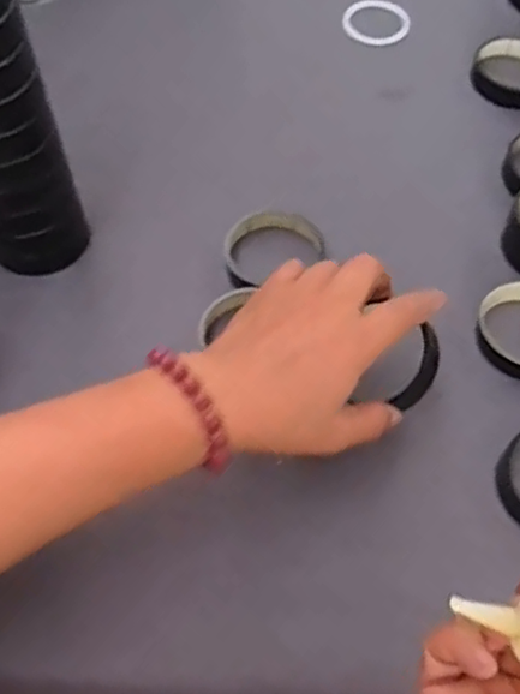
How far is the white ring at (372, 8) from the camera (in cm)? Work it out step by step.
Edges: (341, 22), (411, 22)
Physical size ≈ 6.2 cm
Apparent size = 411 − 341 = 70 px
Focal length ≈ 730 px
Depth = focal length × physical size / apparent size = 730 × 6.2 / 70 = 64.7 cm
